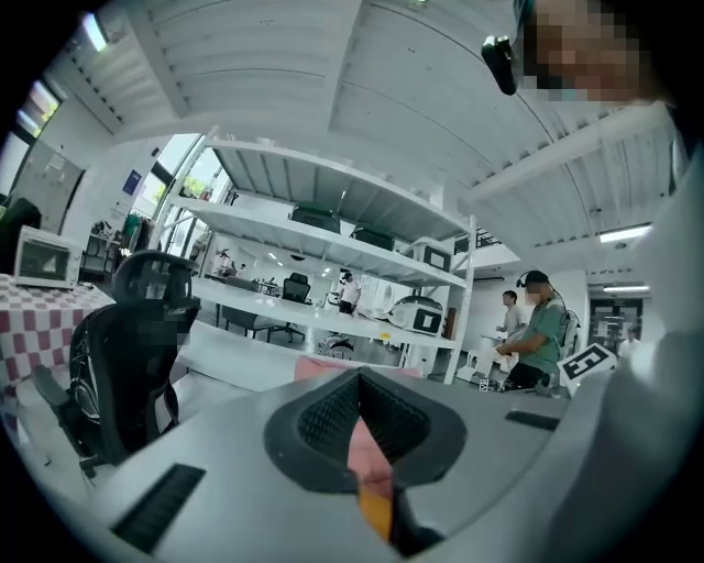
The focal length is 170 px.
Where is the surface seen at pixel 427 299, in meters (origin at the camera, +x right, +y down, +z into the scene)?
(0.524, 0.121, 1.113)

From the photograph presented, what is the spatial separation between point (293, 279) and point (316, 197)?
1964mm

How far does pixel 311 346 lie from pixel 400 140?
9.499ft

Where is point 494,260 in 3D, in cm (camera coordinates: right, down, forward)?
(316.8, -50.8, 304.5)

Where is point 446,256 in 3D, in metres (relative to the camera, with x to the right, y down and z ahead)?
(0.643, -0.180, 1.054)

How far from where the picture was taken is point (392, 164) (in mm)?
1524

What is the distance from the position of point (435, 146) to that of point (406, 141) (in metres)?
0.308

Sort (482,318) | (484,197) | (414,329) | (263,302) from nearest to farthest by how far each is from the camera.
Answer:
(263,302) < (414,329) < (484,197) < (482,318)

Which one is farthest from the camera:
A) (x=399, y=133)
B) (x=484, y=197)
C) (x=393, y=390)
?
(x=484, y=197)

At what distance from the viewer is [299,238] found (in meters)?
0.926

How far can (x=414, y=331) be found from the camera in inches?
41.20

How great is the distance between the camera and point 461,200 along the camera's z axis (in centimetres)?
169.8

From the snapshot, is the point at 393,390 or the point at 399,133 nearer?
the point at 393,390

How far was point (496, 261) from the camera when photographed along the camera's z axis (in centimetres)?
299.0

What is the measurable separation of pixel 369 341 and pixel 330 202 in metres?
3.435

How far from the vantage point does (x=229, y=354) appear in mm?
807

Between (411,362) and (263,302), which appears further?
(411,362)

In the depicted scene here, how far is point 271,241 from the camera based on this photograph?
115.9cm

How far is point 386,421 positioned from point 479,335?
5.031 m

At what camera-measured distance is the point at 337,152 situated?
1.407m

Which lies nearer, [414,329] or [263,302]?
[263,302]

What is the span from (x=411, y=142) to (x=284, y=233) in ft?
5.393

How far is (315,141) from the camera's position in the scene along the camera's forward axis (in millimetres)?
1344
